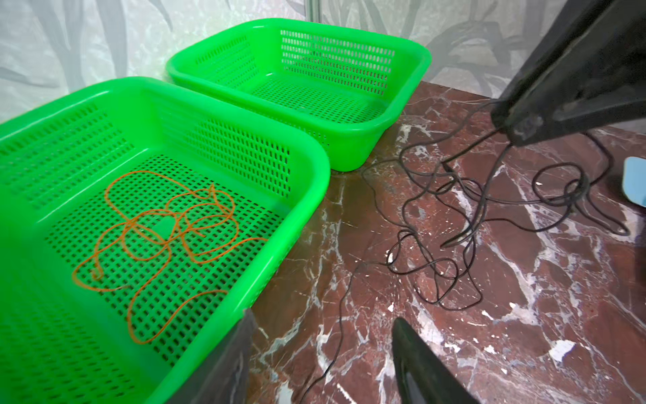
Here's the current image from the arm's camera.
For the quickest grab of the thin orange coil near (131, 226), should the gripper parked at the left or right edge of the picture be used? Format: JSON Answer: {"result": "left"}
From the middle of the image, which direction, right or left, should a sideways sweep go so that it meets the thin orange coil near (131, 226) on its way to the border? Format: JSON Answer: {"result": "left"}
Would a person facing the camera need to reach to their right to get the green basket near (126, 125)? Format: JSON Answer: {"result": "yes"}
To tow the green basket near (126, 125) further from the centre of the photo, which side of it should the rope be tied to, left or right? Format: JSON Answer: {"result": "left"}
